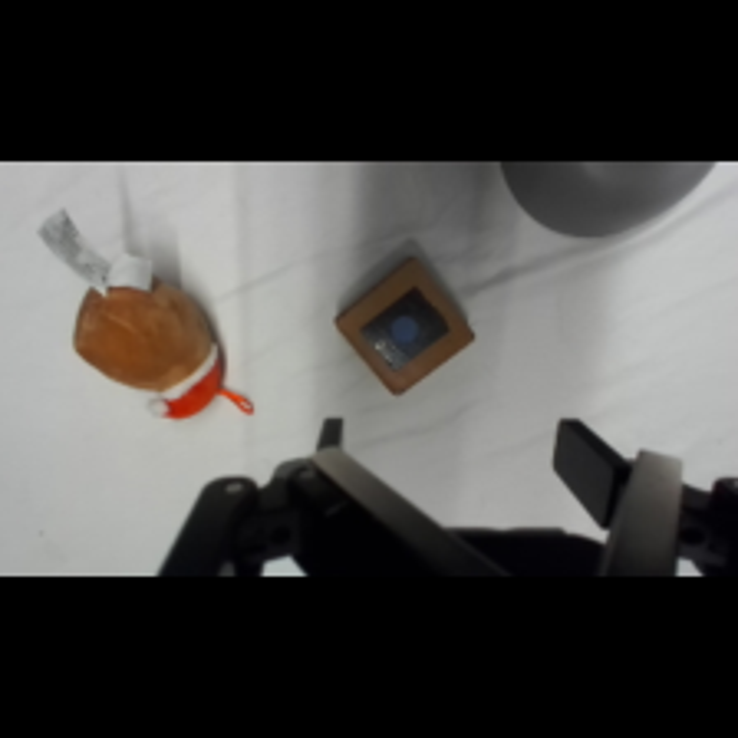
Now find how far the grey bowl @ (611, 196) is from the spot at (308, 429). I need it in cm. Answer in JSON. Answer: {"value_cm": 32.6}
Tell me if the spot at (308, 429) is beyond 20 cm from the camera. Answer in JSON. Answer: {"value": true}
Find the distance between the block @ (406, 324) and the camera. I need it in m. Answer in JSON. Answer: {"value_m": 0.338}
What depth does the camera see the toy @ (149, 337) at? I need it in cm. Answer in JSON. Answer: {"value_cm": 29.9}
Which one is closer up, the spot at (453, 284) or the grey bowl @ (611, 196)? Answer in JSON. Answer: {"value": "grey bowl @ (611, 196)"}
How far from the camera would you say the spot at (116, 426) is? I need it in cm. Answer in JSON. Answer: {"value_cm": 40.2}
